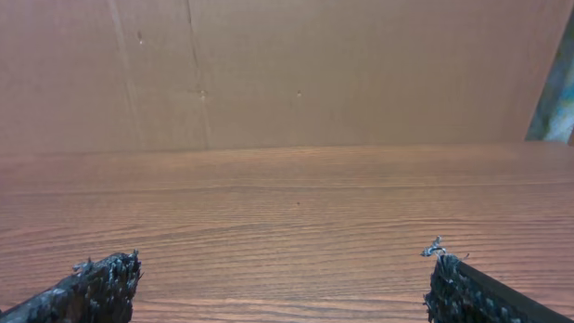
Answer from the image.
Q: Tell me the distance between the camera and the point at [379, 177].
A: 509 mm
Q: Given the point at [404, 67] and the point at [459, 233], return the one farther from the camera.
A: the point at [404, 67]
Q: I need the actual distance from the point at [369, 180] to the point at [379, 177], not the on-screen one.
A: 20 mm
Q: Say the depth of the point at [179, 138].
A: 638 mm
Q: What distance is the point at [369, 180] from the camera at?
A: 504 mm
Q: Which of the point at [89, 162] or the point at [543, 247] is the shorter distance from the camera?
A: the point at [543, 247]
